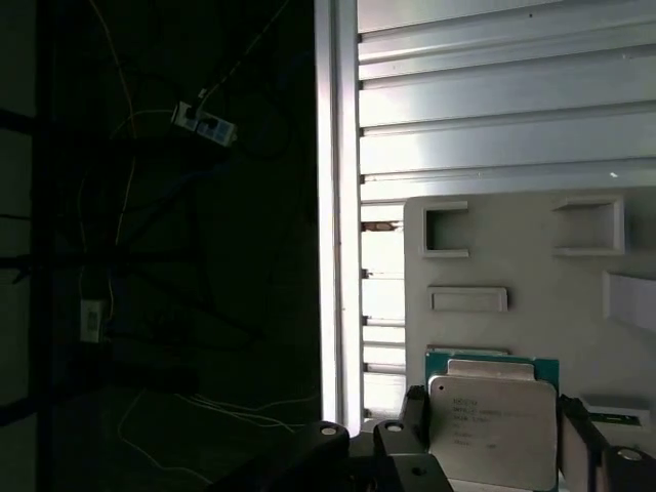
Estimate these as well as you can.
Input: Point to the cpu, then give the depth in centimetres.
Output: (491,429), 13 centimetres
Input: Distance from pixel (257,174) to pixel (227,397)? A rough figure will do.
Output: 66 centimetres
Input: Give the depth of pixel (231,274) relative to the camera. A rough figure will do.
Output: 120 centimetres
